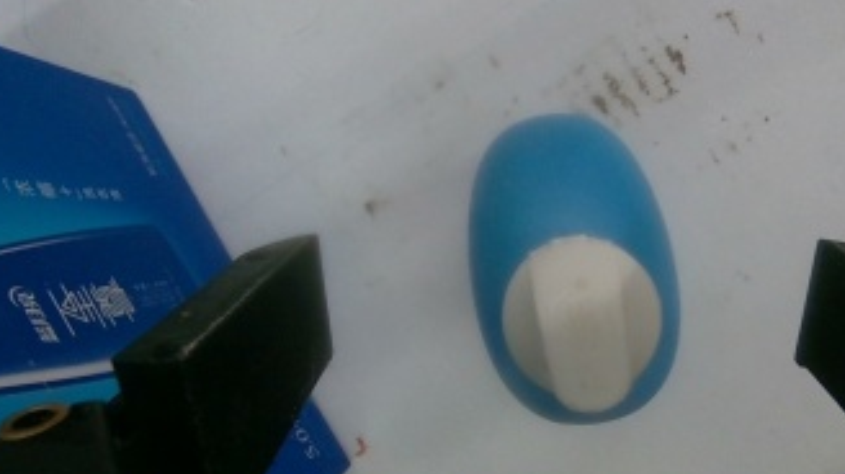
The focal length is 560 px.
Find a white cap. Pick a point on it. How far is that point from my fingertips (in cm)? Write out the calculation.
Where the fingertips would meet: pixel (555, 282), depth: about 11.4 cm
White cap: pixel (580, 302), depth: about 10.8 cm
Forward = object depth - fingertip depth = 10.8 - 11.4 = -0.6 cm
Right of the fingertips: about 0.5 cm
Down from the fingertips: about 0.4 cm
Straight-line distance = sqrt(forward^2 + right^2 + down^2) = sqrt((-0.6)^2 + 0.5^2 + 0.4^2) = 0.9 cm
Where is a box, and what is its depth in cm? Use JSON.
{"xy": [91, 248], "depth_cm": 22.3}
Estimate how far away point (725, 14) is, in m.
0.29
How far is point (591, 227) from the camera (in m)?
0.12
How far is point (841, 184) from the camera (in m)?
0.29
